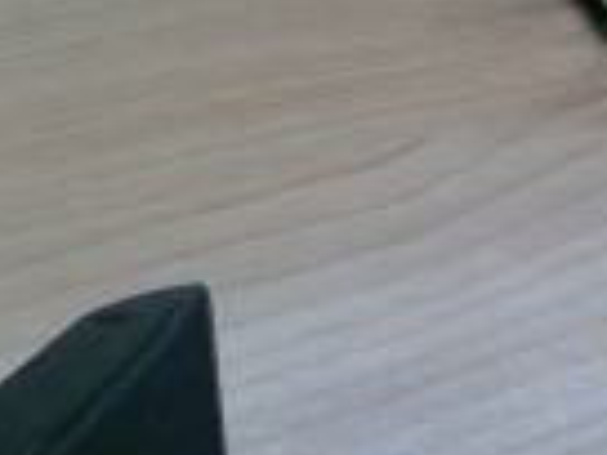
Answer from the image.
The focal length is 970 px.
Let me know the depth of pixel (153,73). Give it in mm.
209 mm or so.

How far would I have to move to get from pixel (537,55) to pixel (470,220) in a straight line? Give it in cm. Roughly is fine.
Best guess: 5 cm.

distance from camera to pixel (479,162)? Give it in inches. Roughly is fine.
7 in or so.

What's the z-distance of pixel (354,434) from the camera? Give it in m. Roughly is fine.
Looks like 0.16 m.

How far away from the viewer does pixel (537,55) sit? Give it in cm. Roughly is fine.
I'd estimate 20 cm.

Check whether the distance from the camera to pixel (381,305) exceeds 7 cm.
yes

